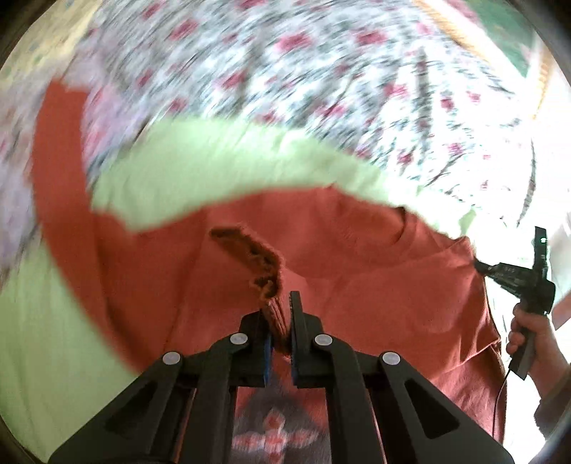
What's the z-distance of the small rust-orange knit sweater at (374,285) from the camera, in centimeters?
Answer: 25.4 cm
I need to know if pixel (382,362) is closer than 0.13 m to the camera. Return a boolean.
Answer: True
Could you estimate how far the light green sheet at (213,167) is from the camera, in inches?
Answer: 11.8 in
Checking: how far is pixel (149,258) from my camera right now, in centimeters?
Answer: 19.7 cm
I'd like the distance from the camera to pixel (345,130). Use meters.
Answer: 0.343 m
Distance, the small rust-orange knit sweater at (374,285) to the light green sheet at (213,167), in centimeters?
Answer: 27.3 cm
